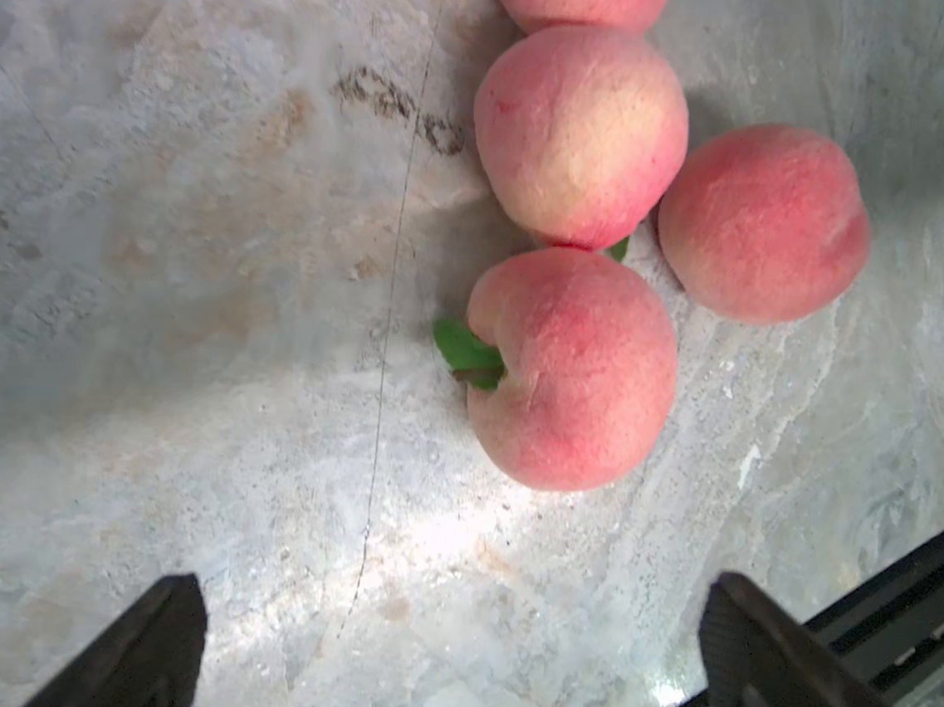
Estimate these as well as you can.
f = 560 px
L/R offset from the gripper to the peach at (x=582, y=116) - 4 cm to the right
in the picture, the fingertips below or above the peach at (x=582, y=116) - below
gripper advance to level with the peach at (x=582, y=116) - 12 cm
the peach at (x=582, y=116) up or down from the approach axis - up
